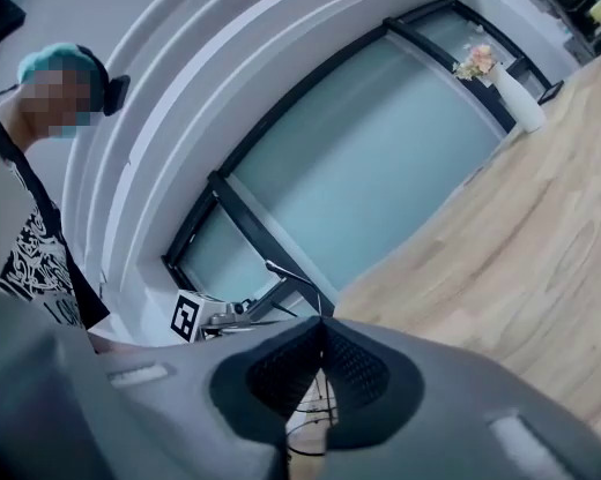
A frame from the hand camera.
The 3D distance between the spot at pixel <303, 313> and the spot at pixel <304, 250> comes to 410 mm.
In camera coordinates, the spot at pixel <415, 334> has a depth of 218 mm.
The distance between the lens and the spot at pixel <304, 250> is 1063 mm.
